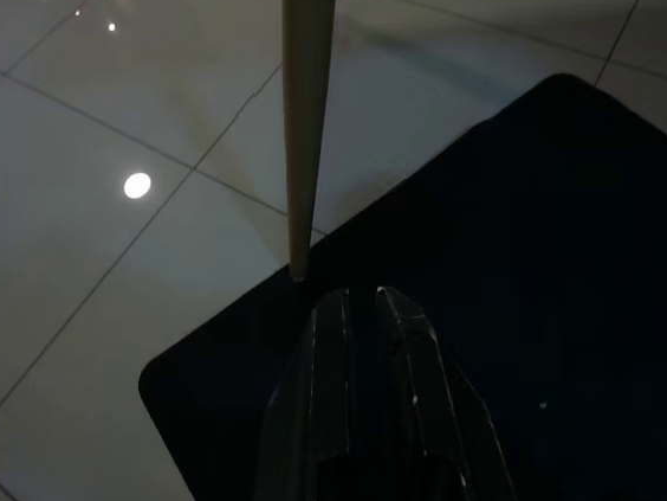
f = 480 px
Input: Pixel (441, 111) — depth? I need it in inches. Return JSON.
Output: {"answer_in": 35.9}
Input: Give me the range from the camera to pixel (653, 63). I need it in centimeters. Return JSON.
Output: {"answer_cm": 92.9}
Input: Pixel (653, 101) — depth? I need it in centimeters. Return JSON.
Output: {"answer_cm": 89.9}
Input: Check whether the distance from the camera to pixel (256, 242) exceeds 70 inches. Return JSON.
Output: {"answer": false}
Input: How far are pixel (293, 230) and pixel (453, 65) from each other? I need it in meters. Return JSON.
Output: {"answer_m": 0.524}
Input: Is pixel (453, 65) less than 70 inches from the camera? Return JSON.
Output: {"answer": true}
